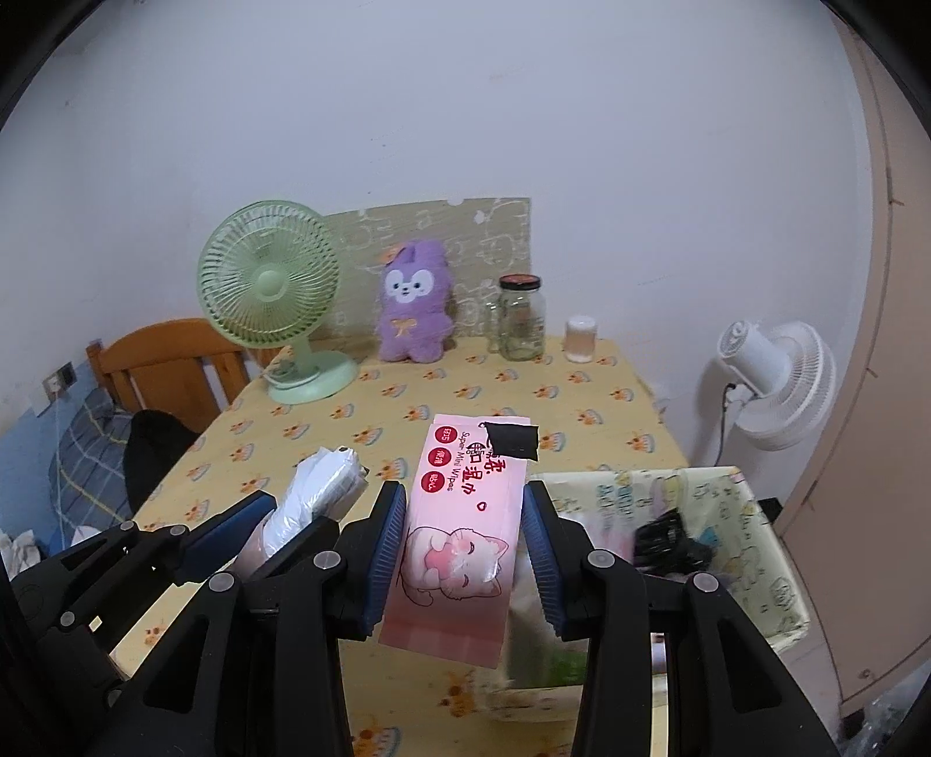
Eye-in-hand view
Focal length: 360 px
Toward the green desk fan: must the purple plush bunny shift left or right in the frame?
left
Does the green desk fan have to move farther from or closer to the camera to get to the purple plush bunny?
farther
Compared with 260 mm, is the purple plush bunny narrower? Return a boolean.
true
